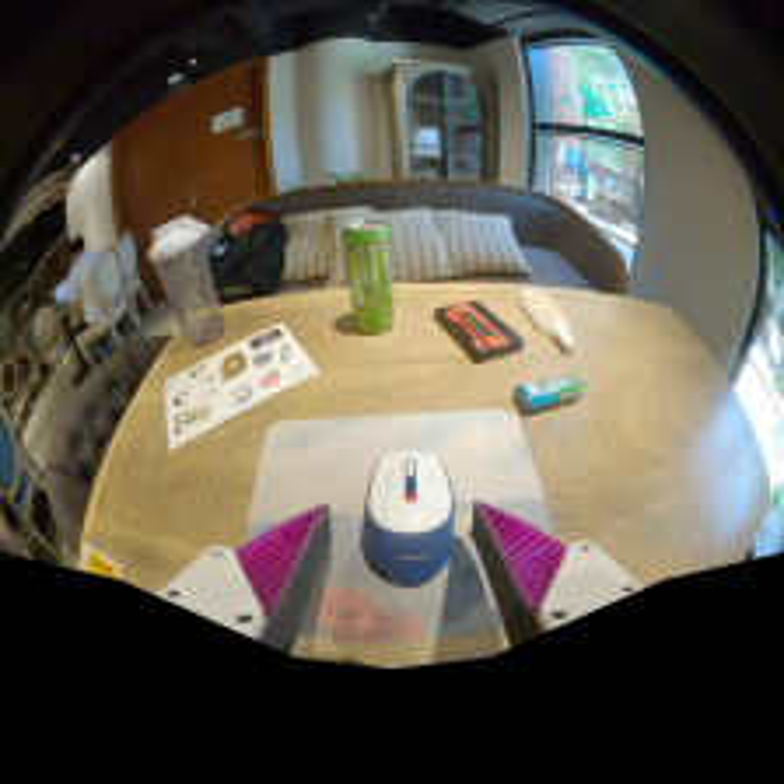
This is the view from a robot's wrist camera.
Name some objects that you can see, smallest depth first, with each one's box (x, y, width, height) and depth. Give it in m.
blue and white computer mouse: [360, 452, 95, 136], 0.200 m
mouse pad: [245, 410, 308, 252], 0.276 m
green and blue cylindrical pack: [514, 374, 70, 39], 0.299 m
clear plastic bottle: [150, 217, 74, 129], 0.315 m
green drink can: [343, 217, 53, 115], 0.332 m
white sticker sheet: [164, 322, 154, 130], 0.390 m
black and red cassette tape: [434, 301, 91, 63], 0.406 m
black backpack: [210, 206, 77, 98], 1.066 m
striped pillow: [329, 206, 126, 81], 1.069 m
striped pillow: [434, 210, 98, 66], 1.089 m
striped pillow: [280, 206, 91, 78], 1.156 m
grey sofa: [206, 178, 420, 116], 1.191 m

